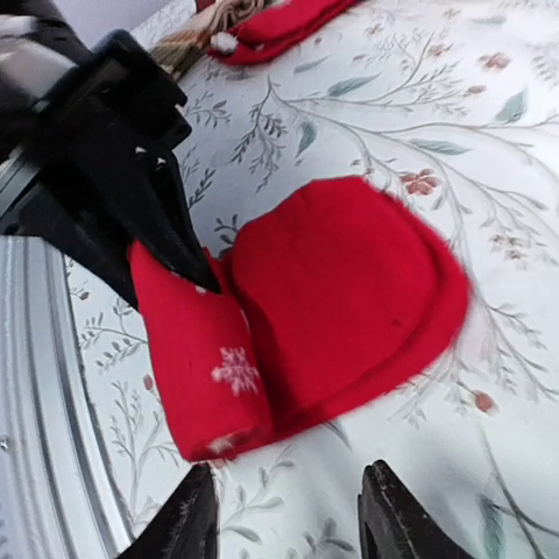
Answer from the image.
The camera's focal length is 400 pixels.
how far r the fingers from the red sock @ <275, 29>
Use cm.
Answer: ~28.8 cm
